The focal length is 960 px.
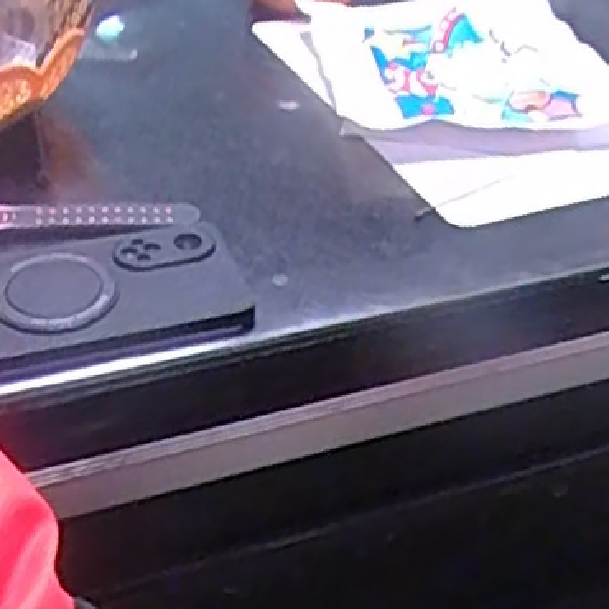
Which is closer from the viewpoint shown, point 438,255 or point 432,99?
point 438,255

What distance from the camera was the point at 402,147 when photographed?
575mm

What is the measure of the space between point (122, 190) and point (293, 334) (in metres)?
0.156

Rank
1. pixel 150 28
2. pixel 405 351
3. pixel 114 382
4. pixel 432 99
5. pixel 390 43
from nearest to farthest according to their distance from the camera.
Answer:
pixel 114 382, pixel 405 351, pixel 432 99, pixel 390 43, pixel 150 28

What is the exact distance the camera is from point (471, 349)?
0.488 m

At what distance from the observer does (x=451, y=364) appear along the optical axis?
19.43 inches

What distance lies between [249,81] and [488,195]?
0.688 feet

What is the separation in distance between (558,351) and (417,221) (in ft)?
0.345

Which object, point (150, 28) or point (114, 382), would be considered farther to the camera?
point (150, 28)

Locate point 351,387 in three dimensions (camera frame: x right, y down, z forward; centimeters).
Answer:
(2.3, 4.1, 47.7)

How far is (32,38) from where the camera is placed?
61.1 centimetres

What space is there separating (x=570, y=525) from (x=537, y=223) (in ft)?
0.963

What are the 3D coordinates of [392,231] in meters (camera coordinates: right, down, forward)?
(0.046, -0.038, 0.504)

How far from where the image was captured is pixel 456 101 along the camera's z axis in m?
0.639

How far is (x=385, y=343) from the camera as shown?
468 millimetres

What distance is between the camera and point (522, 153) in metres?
0.584

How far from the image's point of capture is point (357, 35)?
0.691m

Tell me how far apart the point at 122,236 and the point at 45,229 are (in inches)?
1.61

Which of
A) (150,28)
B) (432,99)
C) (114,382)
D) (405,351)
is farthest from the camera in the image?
(150,28)

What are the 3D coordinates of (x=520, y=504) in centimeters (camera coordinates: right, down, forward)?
(14.5, 13.5, 65.5)

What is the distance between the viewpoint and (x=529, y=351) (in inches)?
20.06

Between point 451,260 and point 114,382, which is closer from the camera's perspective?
point 114,382

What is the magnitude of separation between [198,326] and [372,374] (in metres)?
0.096
